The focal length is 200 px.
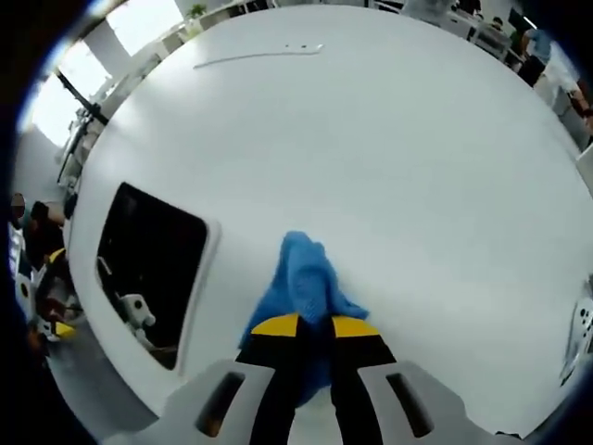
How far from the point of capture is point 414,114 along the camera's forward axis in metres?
0.163

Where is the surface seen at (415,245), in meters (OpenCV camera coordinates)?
(0.081, 0.014, 0.130)

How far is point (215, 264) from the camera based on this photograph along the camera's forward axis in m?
0.145

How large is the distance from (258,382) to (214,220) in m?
0.136

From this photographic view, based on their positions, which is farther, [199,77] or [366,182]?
[199,77]

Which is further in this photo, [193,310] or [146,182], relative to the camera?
[146,182]

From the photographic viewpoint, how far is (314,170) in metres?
0.156

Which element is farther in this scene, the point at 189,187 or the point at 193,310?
the point at 189,187

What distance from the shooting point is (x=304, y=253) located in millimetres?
115

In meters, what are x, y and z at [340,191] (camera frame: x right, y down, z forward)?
(0.026, -0.027, 0.148)

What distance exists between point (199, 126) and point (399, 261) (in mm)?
260

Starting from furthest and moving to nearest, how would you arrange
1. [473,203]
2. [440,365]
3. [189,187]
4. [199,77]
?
[199,77] → [189,187] → [473,203] → [440,365]

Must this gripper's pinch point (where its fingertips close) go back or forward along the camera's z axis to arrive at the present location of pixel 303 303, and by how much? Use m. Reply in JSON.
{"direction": "back", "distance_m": 0.023}

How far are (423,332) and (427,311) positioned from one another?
1.7cm

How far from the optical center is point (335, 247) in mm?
138

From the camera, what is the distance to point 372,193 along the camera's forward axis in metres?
0.145

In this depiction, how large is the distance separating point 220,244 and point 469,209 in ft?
0.720

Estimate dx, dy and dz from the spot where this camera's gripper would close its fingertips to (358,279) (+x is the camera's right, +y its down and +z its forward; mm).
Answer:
(24, -19, 2)

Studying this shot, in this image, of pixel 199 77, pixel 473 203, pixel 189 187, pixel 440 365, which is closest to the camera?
pixel 440 365

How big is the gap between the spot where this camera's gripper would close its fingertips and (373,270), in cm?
4.3

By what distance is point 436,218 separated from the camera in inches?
5.24

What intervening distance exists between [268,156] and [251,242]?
0.257 feet

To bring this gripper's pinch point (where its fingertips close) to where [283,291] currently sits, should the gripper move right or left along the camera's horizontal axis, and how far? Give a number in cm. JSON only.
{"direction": "left", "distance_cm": 2.6}

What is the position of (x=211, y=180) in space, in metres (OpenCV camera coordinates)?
(-0.091, -0.044, 0.167)

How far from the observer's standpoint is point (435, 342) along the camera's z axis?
0.354ft

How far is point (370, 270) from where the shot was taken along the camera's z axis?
0.130 meters

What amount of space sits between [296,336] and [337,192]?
10.7cm
